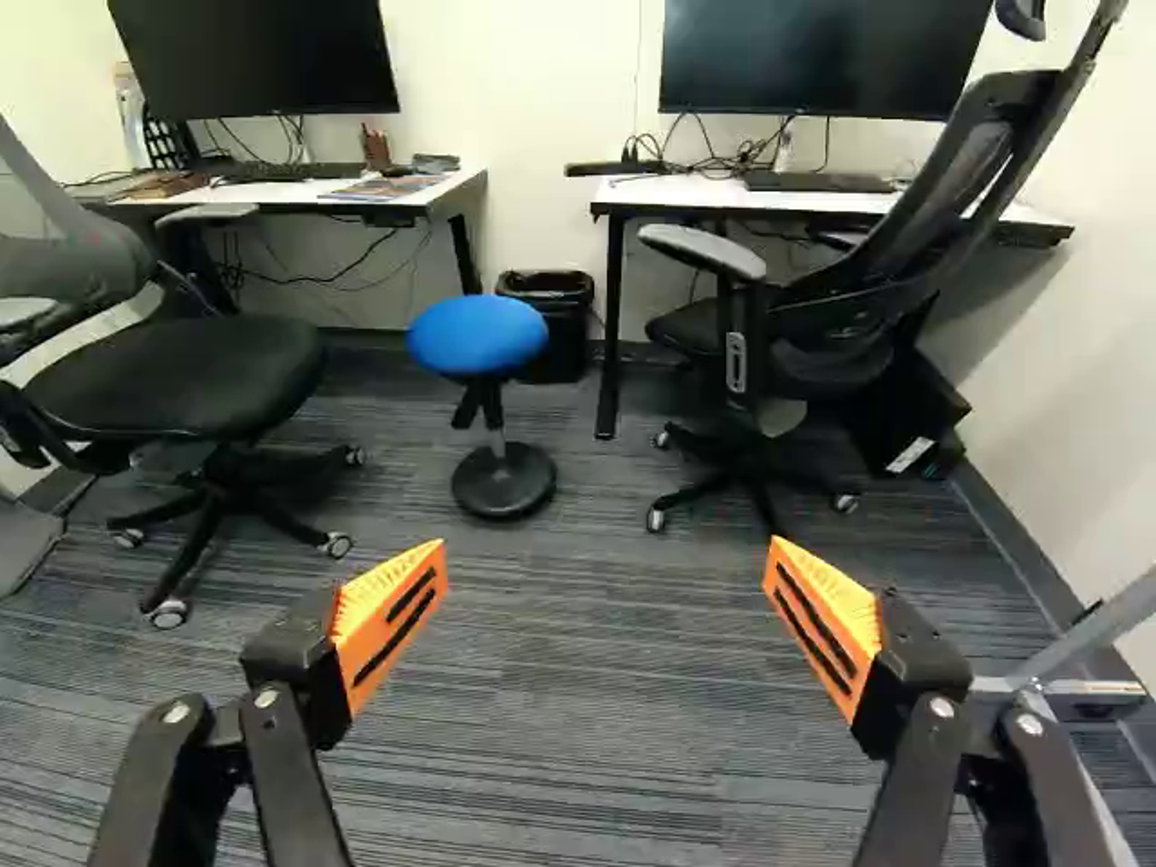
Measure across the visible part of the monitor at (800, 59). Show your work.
Physical size ≈ 80.5 cm
Opposite edges: (663, 59), (972, 59)
Apparent size = 972 − 663 = 309 px
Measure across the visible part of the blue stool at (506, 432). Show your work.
Physical size ≈ 59.5 cm
Opposite edges: (464, 296), (531, 510)
Apparent size = √((531 − 464)² + (510 − 296)²) = 224 px
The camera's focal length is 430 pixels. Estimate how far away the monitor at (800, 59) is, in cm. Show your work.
Depth = focal length × physical size ÷ apparent size = 430 × 80.5 ÷ 309 = 112.0 cm
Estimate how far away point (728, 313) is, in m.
0.825
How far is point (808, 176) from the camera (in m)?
1.348
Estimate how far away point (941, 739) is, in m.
0.095
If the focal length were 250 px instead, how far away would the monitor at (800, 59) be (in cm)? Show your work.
Depth = focal length × physical size ÷ apparent size = 250 × 80.5 ÷ 309 = 65.1 cm
